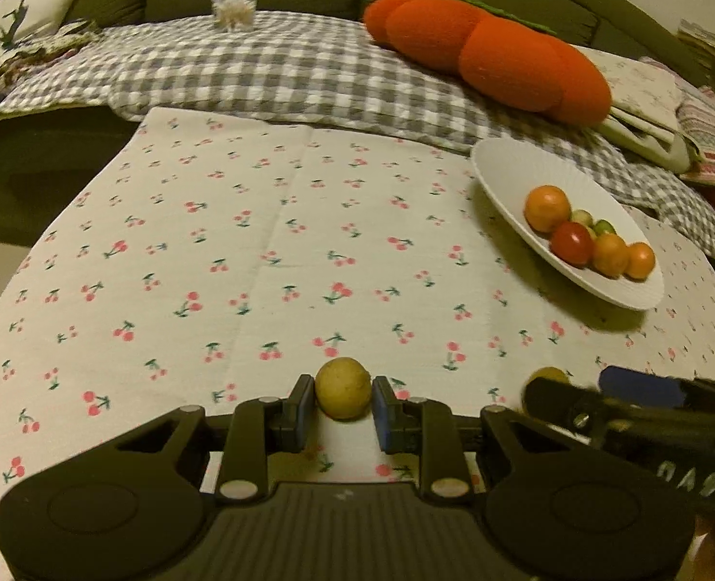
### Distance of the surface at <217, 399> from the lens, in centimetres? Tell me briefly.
It's about 15.3 centimeters away.

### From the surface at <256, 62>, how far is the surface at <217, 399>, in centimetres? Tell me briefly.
Best guess: 33.8 centimeters.

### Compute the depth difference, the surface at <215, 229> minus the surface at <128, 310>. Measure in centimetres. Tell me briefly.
5.1 centimeters behind.

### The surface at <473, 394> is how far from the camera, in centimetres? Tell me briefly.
The camera is 17.7 centimeters from the surface at <473, 394>.

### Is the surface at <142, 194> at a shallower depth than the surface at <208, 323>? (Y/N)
N.

